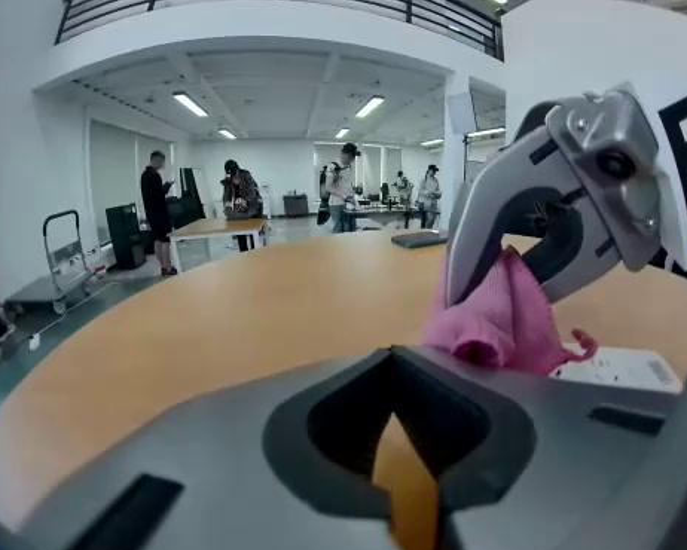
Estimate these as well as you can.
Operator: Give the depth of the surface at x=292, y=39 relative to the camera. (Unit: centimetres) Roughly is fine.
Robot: 153cm
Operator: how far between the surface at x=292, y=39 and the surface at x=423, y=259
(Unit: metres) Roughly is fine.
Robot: 2.65m
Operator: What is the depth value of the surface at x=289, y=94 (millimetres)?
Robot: 3276mm
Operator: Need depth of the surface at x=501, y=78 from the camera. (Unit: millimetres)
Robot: 1883mm
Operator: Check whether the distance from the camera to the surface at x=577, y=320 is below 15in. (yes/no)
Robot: yes
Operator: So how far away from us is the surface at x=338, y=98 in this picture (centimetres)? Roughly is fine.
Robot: 355cm
